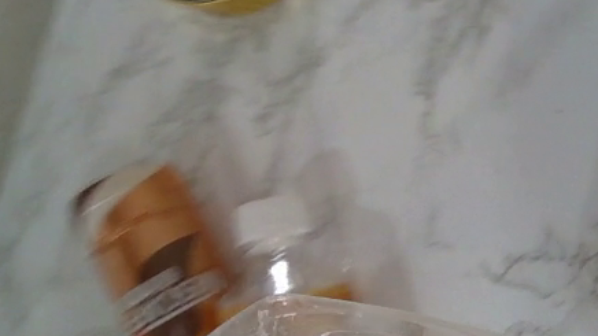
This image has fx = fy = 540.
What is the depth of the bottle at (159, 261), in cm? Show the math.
Physical span ≈ 5.5 cm
Edges: (108, 286), (211, 237)
Span in the image = sqrt((211 - 108)^2 + (286 - 237)^2) = 114 px
Distance from the camera = focal length * physical span / span in the image = 540 * 5.5 / 114 = 26.1 cm
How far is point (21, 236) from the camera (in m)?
0.422
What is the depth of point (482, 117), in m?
0.208
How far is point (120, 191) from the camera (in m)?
0.262
